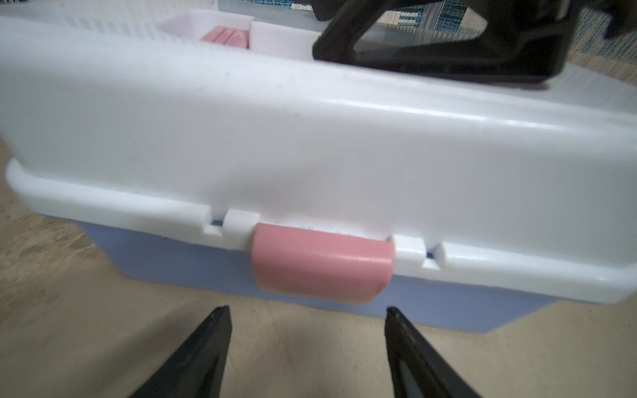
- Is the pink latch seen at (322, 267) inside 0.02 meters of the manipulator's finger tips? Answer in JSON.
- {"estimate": false}
